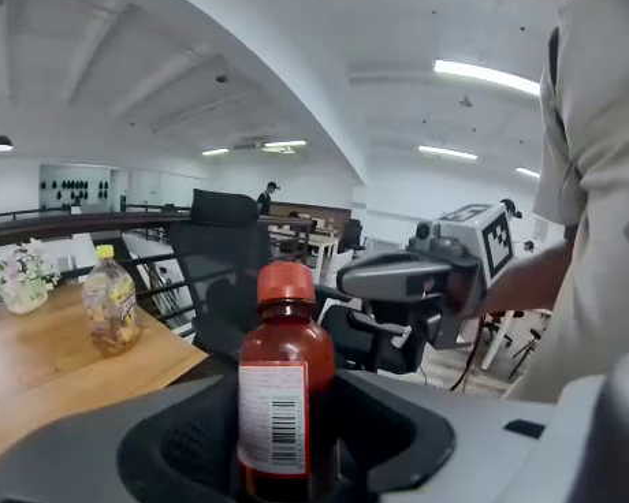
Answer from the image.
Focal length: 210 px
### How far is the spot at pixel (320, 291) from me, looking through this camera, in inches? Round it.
35 in

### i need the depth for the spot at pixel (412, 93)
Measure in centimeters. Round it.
287 cm

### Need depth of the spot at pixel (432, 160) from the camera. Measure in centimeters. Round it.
469 cm

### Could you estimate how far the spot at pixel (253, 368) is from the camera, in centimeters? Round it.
8 cm

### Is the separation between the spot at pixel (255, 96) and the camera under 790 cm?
yes

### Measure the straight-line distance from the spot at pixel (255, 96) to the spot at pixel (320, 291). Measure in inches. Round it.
167 in

